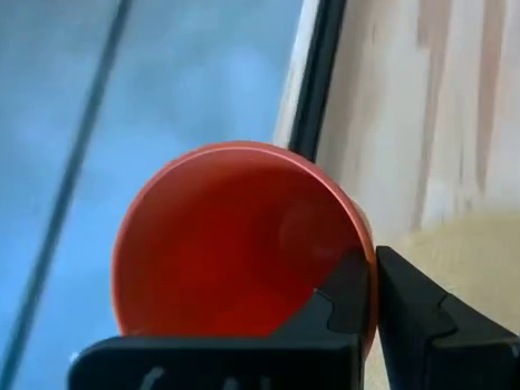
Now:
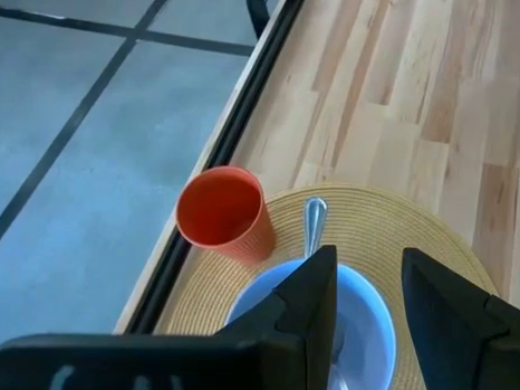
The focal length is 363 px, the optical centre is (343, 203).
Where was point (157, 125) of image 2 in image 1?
[184, 80]
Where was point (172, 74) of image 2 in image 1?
[185, 14]
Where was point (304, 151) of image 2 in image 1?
[425, 160]
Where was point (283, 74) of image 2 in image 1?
[362, 23]
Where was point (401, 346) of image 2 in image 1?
out of view
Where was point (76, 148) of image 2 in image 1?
[108, 119]
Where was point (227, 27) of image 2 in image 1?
out of view
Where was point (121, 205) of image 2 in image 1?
hidden
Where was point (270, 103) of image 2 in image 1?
[352, 79]
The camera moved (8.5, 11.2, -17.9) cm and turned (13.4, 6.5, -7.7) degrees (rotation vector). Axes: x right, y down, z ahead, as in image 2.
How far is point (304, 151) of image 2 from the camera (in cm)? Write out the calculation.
Same point in image 1: (425, 160)
Lens distortion: small
Without the rotation = (425, 160) rotated by (-13.4, -6.5, 7.7) degrees = (382, 254)
Shift in y = 254 - 151 = 103 px
Pixels from centre = 254 - 203 = 51 px
Depth = (focal length * move down - pixels from centre * move ahead) / shift = (363 * 11.2 - 51 * (-17.9)) / 103 = (4065.6 - (-912.9)) / 103 = 4978.5 / 103 = 48.3 cm
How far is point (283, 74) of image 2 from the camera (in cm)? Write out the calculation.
Same point in image 1: (362, 23)
Lens distortion: small
Without the rotation = (362, 23) rotated by (-13.4, -6.5, 7.7) degrees = (337, 121)
Shift in x = 337 - 283 = 54 px
Pixels from centre = 337 - 343 = -6 px
Depth = (focal length * move right - pixels from centre * move ahead) / shift = (363 * 8.5 - (-6) * (-17.9)) / 54 = (3085.5 - 107.4) / 54 = 2978.1 / 54 = 55.1 cm
